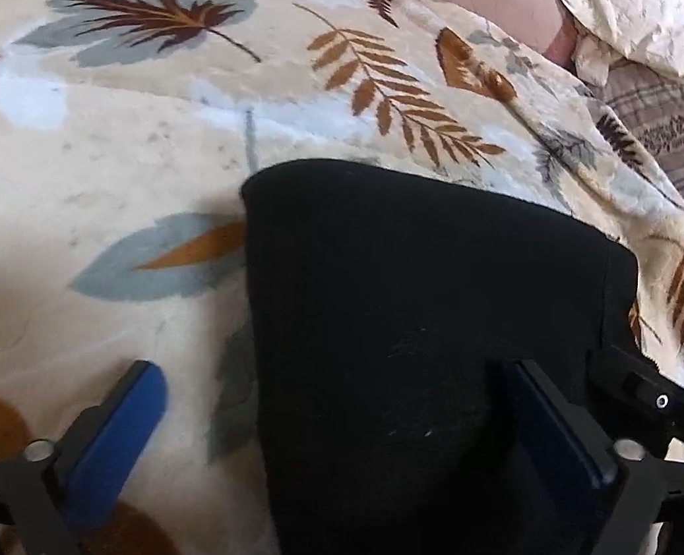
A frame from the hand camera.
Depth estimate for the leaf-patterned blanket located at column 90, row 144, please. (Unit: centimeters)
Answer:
~13.6 centimeters
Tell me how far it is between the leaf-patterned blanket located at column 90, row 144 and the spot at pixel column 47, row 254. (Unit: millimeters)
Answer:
~54 millimeters
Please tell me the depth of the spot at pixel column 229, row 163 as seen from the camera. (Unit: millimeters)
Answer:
~165 millimeters
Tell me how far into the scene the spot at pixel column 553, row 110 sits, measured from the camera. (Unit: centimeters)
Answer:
~42.2 centimeters
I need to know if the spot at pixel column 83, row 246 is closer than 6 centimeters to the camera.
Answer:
no
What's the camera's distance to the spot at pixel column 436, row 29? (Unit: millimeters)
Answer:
~358 millimeters
